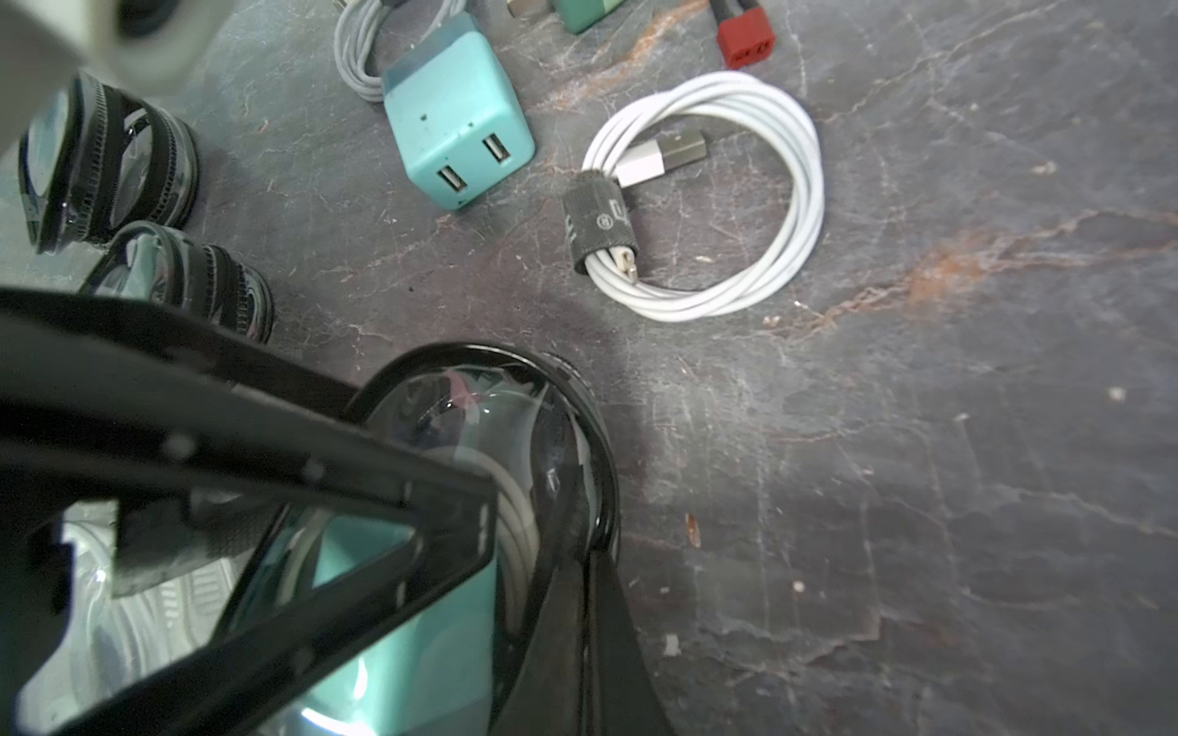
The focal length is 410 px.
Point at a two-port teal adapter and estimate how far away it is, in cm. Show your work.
Position in the image: (446, 108)
Endpoints: (397, 145), (510, 82)
Span in pixels = sqrt((510 - 397)^2 + (145 - 82)^2) = 129 px
True span: about 4.1 cm
Distance = focal length * true span / span in pixels = 410 * 4.1 / 129 = 13.0 cm
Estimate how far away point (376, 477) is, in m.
0.066
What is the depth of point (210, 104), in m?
0.240
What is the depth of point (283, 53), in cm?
22.5
